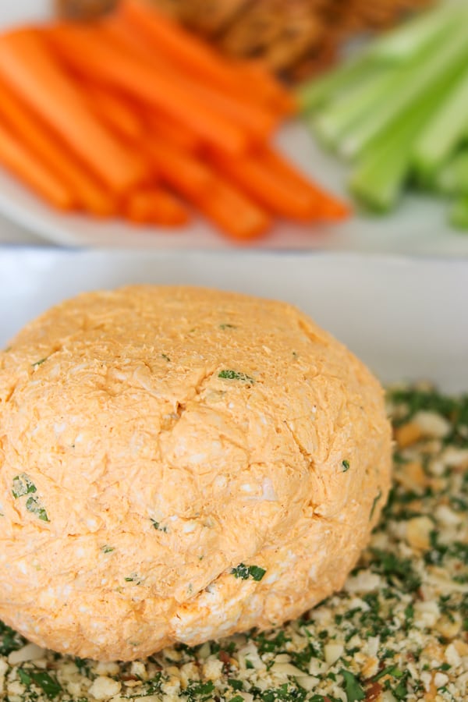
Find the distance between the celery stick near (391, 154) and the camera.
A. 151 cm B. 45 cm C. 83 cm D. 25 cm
B
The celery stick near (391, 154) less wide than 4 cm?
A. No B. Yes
B
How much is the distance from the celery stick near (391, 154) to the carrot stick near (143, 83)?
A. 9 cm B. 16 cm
A
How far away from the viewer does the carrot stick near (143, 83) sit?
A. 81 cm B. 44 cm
B
